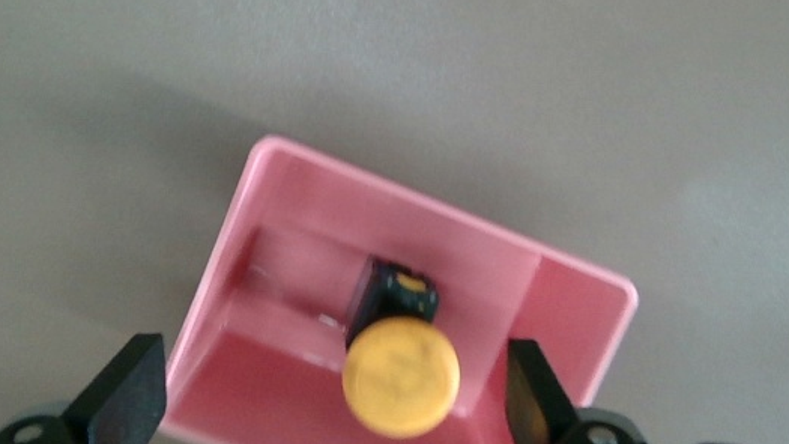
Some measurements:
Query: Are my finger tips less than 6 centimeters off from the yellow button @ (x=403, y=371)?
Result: Yes.
